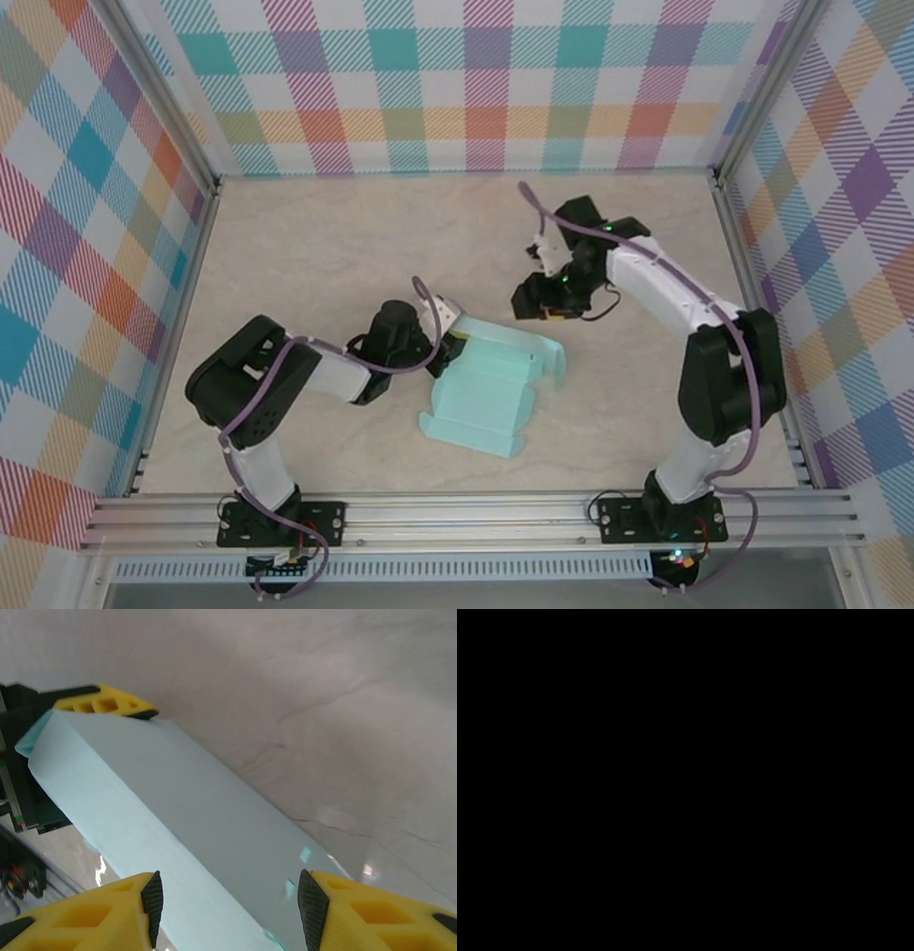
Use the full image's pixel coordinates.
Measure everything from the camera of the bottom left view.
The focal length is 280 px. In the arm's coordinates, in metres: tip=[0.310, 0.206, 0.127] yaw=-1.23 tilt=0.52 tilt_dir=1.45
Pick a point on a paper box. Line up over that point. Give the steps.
Paper box: at (179, 823)
Where the gripper would land: (304, 796)
Offset right in the image ≈ -0.036 m
Offset up in the image ≈ 0.009 m (as if seen from straight overhead; perspective puts the point's pixel below the landing spot)
Image right, in the arm's axes = (cos(yaw), sin(yaw)) = (cos(-1.23), sin(-1.23)) = (0.334, -0.942)
Image up, in the arm's axes = (-sin(yaw), cos(yaw)) = (0.942, 0.334)
Move = offset right × image right + offset up × image up = -0.036 × (0.334, -0.942) + 0.009 × (0.942, 0.334) = (-0.004, 0.037) m
Goal = tip + move = (0.310, 0.206) + (-0.004, 0.037) = (0.306, 0.243) m
Length of the move = √((-0.004)² + 0.037²) = 0.037 m
Already lined up (within 0.02 m)? 0.037 ≥ 0.02, so no
